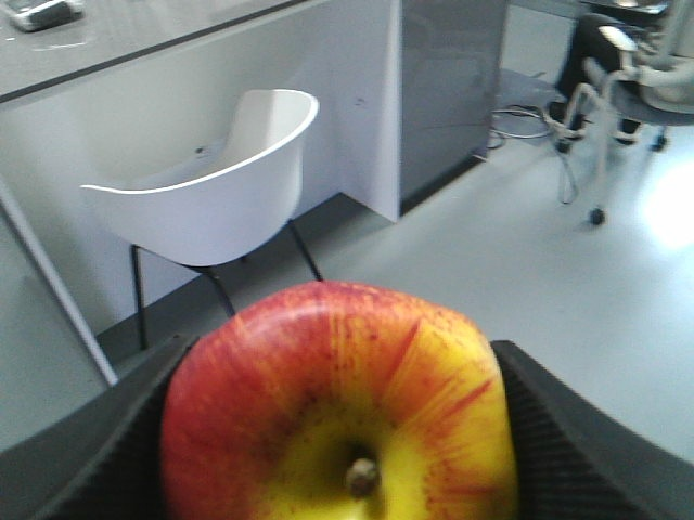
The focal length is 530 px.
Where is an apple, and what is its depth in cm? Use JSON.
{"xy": [335, 379], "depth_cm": 9.2}
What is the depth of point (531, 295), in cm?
178.5
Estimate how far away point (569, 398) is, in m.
0.09
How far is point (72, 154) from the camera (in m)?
1.41
